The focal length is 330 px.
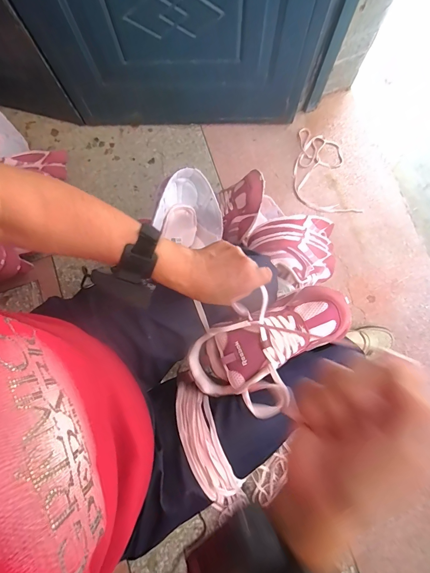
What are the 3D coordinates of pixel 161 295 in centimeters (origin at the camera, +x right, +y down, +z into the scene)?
(-7.5, 1.2, 45.8)

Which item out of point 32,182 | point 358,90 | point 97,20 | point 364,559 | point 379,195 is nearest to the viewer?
point 32,182

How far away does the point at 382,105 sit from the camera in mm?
1177

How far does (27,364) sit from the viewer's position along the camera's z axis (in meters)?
0.224

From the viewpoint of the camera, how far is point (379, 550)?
85.4cm

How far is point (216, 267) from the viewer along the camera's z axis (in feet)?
1.230

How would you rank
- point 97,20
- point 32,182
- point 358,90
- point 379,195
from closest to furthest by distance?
1. point 32,182
2. point 97,20
3. point 379,195
4. point 358,90

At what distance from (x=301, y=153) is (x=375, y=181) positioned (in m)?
0.250

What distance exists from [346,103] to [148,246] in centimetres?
109.3

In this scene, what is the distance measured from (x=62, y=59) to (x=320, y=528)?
1061 millimetres

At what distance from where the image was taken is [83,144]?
1.037 meters

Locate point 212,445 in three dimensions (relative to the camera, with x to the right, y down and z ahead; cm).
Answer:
(-0.3, 21.3, 44.2)

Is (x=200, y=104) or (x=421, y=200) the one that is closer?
(x=200, y=104)

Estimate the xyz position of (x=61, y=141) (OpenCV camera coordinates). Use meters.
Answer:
(-0.481, -0.456, 1.039)

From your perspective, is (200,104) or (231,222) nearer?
(231,222)

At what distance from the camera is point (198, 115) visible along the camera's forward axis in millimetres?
998

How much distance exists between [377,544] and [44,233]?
1.070m

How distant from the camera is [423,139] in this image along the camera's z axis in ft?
3.870

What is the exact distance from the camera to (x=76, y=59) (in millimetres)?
822

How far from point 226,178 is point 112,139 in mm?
379

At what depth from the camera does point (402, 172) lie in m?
1.118

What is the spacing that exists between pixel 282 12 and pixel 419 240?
0.731m

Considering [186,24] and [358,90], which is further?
[358,90]
